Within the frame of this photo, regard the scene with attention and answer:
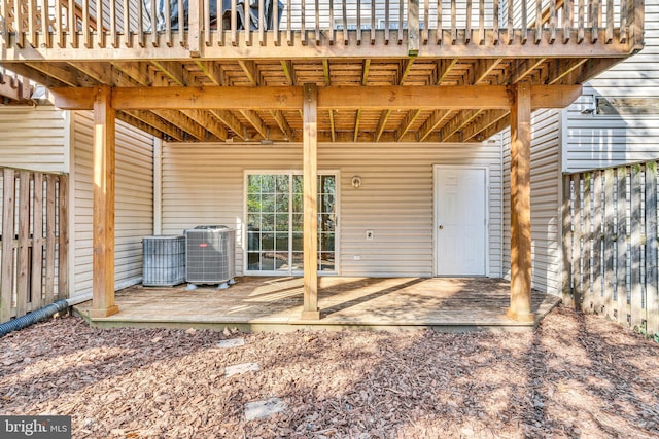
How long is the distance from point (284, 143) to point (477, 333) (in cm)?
429

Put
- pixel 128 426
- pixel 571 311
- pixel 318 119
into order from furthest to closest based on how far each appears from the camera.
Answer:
pixel 318 119 > pixel 571 311 > pixel 128 426

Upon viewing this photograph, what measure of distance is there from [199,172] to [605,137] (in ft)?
20.4

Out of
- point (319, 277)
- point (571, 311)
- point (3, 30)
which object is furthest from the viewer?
point (319, 277)

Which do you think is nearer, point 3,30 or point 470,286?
point 3,30

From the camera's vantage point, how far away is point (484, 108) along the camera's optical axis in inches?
142

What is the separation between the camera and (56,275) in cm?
407

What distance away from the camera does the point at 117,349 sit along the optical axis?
3059mm

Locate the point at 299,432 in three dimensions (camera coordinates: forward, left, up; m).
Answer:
(1.94, 0.18, -1.23)

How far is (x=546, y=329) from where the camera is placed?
3488mm

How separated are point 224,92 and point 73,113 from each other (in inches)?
85.0

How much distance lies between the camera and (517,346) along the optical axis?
3.12m

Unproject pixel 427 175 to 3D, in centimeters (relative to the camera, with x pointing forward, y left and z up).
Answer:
(598, -175, 79)

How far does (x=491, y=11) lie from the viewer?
19.2ft

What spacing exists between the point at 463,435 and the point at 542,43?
3041 mm

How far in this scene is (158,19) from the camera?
11.2ft

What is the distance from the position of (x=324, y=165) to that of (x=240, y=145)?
1.55m

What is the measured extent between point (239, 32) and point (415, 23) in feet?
4.85

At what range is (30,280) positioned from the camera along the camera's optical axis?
368 centimetres

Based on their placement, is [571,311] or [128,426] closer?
[128,426]

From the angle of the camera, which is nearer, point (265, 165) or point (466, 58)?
point (466, 58)

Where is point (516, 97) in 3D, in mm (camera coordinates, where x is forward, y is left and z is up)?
(3477, -1933, 1267)

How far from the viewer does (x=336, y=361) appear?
282 centimetres
